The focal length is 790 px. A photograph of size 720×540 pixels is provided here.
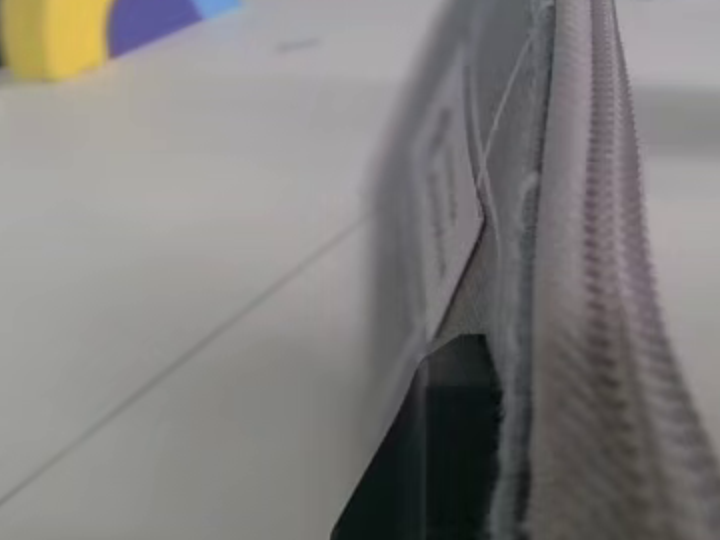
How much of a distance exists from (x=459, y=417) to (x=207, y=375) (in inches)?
7.81

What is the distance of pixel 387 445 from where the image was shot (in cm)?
7.0

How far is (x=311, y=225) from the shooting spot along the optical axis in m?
0.333

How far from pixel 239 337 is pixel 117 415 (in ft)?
0.155

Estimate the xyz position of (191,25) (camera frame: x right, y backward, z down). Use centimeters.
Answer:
(-13.2, -64.2, -19.4)

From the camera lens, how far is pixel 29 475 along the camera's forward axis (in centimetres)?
22.9

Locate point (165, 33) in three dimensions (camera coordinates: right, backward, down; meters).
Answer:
(-0.147, -0.623, -0.181)

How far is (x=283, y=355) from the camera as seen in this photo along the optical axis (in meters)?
0.259

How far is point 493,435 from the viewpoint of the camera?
6.6cm

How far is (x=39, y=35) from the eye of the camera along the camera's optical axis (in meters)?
0.552

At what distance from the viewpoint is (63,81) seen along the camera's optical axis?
56.0cm

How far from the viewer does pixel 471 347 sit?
0.239 feet

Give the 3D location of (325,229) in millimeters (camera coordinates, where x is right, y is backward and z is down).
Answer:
(-13, -328, -17)

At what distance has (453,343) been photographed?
74 mm
